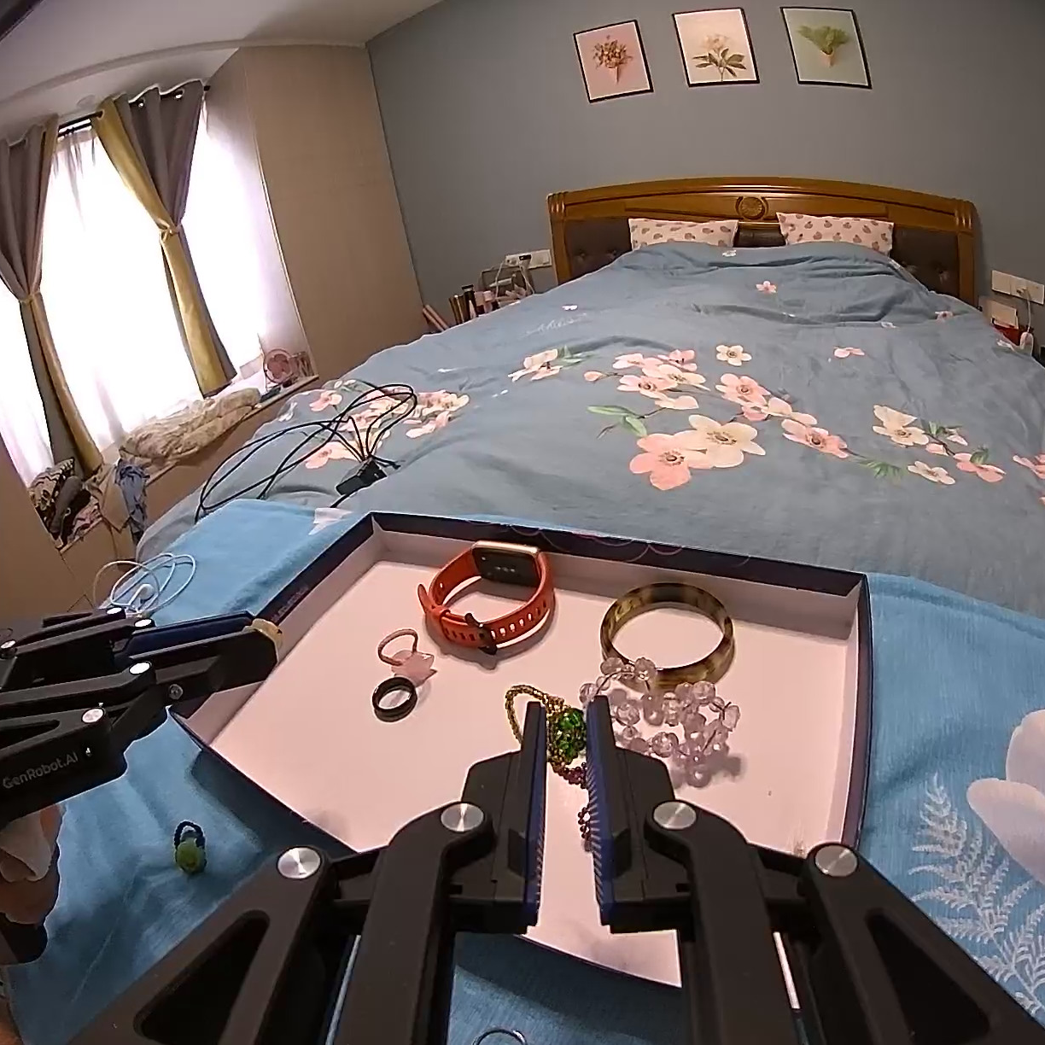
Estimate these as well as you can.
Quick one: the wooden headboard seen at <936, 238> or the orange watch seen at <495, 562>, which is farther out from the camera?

The wooden headboard is the more distant one.

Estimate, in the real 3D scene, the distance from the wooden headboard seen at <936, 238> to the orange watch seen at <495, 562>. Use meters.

Roughly 2.100 metres in a straight line.

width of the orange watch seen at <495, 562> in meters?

Probably around 0.069 metres.

